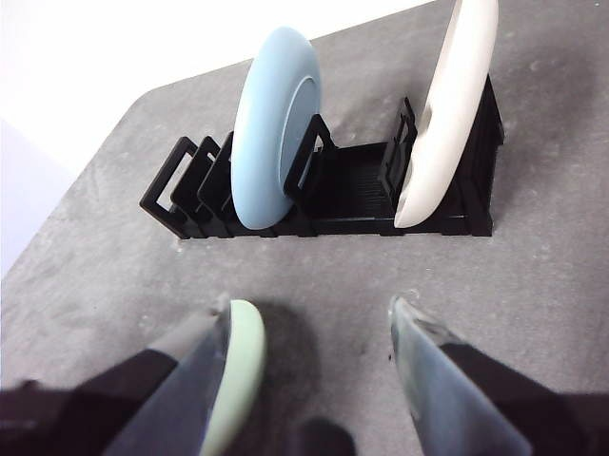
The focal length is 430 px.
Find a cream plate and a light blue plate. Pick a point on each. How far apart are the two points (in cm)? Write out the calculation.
Cream plate: pixel (447, 108), depth ≈ 25.5 cm
Light blue plate: pixel (275, 138), depth ≈ 36.1 cm
Offset across the image ≈ 11.1 cm
Depth offset = 36.1 - 25.5 = 10.6 cm
Total distance = √(offset across the image² + depth offset²) = √(11.1² + 10.6²) = 15.3 cm
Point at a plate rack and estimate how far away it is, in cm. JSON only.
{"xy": [356, 196], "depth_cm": 46.0}
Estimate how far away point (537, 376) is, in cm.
28.8
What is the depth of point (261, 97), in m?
0.337
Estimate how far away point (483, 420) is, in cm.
7.8
